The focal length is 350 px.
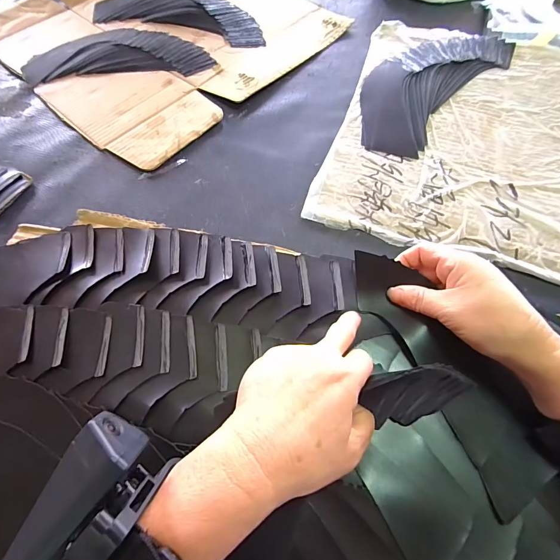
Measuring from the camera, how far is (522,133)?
394mm

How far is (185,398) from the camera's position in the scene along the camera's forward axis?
25.8 cm

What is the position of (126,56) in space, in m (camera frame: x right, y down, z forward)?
(-0.221, -0.323, 0.459)

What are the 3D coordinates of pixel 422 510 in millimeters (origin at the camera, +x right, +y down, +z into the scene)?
(88, 142, 235)

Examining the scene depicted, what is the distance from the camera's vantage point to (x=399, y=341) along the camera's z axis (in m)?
0.281

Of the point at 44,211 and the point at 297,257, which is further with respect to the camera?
the point at 44,211

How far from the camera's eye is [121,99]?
1.403 feet

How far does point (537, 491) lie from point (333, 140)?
13.67 inches

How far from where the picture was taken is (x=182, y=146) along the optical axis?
38.8cm

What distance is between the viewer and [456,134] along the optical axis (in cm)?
38.9

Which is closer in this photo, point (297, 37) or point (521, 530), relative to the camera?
point (521, 530)

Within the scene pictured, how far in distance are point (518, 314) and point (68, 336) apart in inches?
12.91

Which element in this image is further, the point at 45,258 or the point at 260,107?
the point at 260,107

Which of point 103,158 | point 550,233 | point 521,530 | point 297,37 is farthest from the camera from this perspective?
point 297,37

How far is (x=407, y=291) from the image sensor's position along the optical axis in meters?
0.277

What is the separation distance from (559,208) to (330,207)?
0.764ft

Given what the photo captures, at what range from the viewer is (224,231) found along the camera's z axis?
0.342 m

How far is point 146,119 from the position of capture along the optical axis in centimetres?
40.7

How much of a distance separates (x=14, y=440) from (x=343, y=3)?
0.685 m

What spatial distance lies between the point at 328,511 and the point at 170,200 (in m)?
0.300

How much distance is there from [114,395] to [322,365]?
0.160m

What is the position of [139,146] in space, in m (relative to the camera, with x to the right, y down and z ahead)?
(-0.166, -0.158, 0.386)

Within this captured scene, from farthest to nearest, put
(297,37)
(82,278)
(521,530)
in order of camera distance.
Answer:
(297,37)
(82,278)
(521,530)
